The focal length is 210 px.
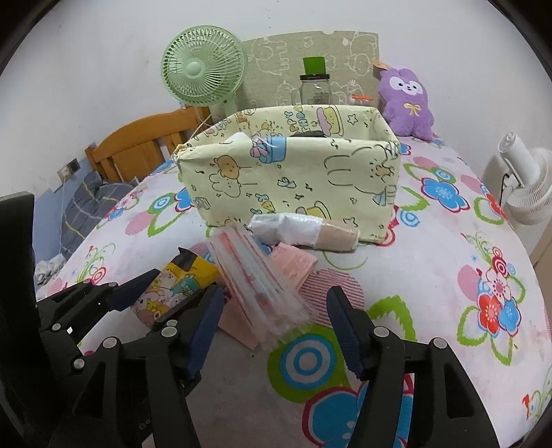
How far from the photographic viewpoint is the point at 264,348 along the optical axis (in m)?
0.134

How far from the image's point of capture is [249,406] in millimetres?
104

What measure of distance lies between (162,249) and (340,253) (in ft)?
0.649

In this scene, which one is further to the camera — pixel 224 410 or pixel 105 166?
pixel 105 166

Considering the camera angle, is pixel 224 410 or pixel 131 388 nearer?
pixel 131 388

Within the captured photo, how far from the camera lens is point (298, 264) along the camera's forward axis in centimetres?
17.3

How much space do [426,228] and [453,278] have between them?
6.6cm

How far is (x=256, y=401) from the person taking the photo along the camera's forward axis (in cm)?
10.5

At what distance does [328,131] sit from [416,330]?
0.249 metres

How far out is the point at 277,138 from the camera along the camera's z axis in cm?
13.9

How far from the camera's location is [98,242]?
0.269 metres

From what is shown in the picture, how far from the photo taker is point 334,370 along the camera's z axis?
0.375 feet

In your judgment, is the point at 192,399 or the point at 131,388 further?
the point at 192,399

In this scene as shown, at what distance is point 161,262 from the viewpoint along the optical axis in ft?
0.698

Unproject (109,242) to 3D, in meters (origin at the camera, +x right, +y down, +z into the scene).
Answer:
(-0.262, 0.010, 0.263)

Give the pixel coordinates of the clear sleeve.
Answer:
(259, 279)

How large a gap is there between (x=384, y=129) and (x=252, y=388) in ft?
0.739

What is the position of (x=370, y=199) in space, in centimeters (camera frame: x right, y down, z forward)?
(7.4, -2.8, 15.2)
